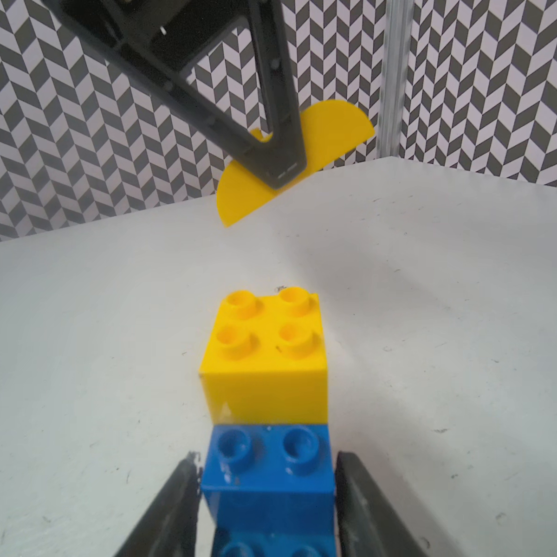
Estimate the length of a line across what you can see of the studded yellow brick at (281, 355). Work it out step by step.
Physical size: about 3.0 cm
Edges: (204, 356), (325, 355)
Apparent size = sqrt((325 - 204)^2 + (356 - 355)^2) = 121 px
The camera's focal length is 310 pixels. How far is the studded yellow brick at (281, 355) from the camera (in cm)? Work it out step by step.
Depth = focal length * physical size / apparent size = 310 * 3.0 / 121 = 7.7 cm
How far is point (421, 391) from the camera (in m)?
0.149
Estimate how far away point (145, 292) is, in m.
0.258
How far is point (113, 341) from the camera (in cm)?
21.0
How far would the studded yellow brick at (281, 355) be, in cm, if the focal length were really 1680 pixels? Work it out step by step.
Depth = focal length * physical size / apparent size = 1680 * 3.0 / 121 = 41.7 cm
